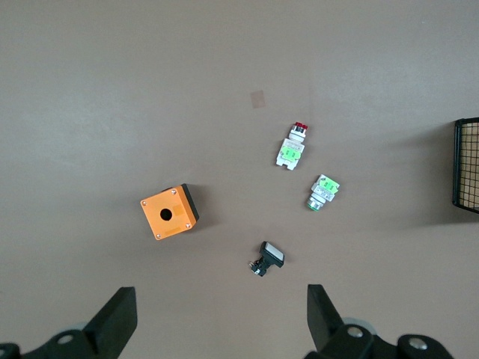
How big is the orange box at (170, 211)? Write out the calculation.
True size ~ 8.7 cm
Edges: (148, 221), (193, 203)
Size in the image = sqrt((193 - 148)**2 + (221 - 203)**2) = 48 px
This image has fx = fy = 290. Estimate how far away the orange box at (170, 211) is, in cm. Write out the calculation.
Distance = focal length * true size / size in the image = 290 * 8.7 / 48 = 52.6 cm
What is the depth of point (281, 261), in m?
0.540
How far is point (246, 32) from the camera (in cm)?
51.5
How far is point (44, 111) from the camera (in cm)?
55.9
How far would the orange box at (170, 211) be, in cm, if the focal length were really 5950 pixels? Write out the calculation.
Distance = focal length * true size / size in the image = 5950 * 8.7 / 48 = 1078.4 cm
